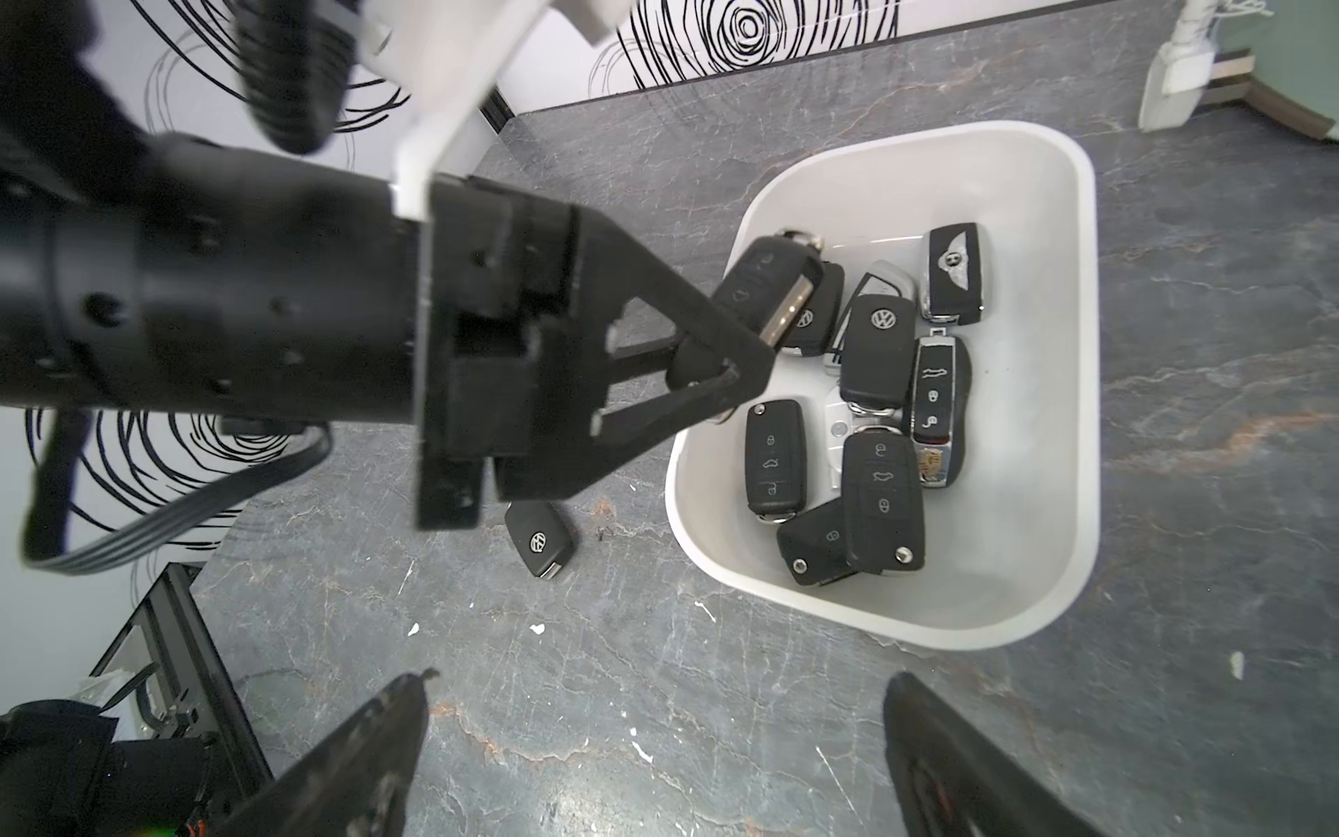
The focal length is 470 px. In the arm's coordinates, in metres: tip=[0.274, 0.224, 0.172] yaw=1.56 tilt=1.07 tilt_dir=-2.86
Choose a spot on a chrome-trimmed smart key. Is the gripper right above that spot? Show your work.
Chrome-trimmed smart key: at (941, 379)
Where the gripper would land: (817, 701)
Gap right in the image ≈ 0.089 m
Gap up in the image ≈ 0.134 m
Image right, in the arm's axes = (cos(yaw), sin(yaw)) = (cos(1.56), sin(1.56)) = (0.011, 1.000)
Image up, in the arm's axes = (-sin(yaw), cos(yaw)) = (-1.000, 0.011)
Move = gap right × image right + gap up × image up = 0.089 × (0.011, 1.000) + 0.134 × (-1.000, 0.011) = (-0.133, 0.090) m
Goal = tip + move = (0.274, 0.224) + (-0.133, 0.090) = (0.141, 0.314) m
Length of the move = √((-0.133)² + 0.090²) = 0.161 m
Lined up (within 0.02 m)? 0.161 ≥ 0.02, so no
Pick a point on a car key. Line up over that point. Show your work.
Car key: at (881, 480)
Where the gripper would land: (817, 701)
Gap right in the image ≈ 0.049 m
Gap up in the image ≈ 0.085 m
Image right, in the arm's axes = (cos(yaw), sin(yaw)) = (cos(1.56), sin(1.56)) = (0.011, 1.000)
Image up, in the arm's axes = (-sin(yaw), cos(yaw)) = (-1.000, 0.011)
Move = gap right × image right + gap up × image up = 0.049 × (0.011, 1.000) + 0.085 × (-1.000, 0.011) = (-0.084, 0.050) m
Goal = tip + move = (0.274, 0.224) + (-0.084, 0.050) = (0.190, 0.274) m
Length of the move = √((-0.084)² + 0.050²) = 0.098 m
Already lined up (within 0.02 m)? 0.098 ≥ 0.02, so no
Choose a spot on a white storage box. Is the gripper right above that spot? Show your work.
White storage box: at (1006, 176)
Where the gripper would land: (817, 701)
Gap right in the image ≈ 0.143 m
Gap up in the image ≈ 0.226 m
Image right, in the arm's axes = (cos(yaw), sin(yaw)) = (cos(1.56), sin(1.56)) = (0.011, 1.000)
Image up, in the arm's axes = (-sin(yaw), cos(yaw)) = (-1.000, 0.011)
Move = gap right × image right + gap up × image up = 0.143 × (0.011, 1.000) + 0.226 × (-1.000, 0.011) = (-0.224, 0.145) m
Goal = tip + move = (0.274, 0.224) + (-0.224, 0.145) = (0.050, 0.369) m
Length of the move = √((-0.224)² + 0.145²) = 0.267 m
Lined up (within 0.02 m)? 0.267 ≥ 0.02, so no
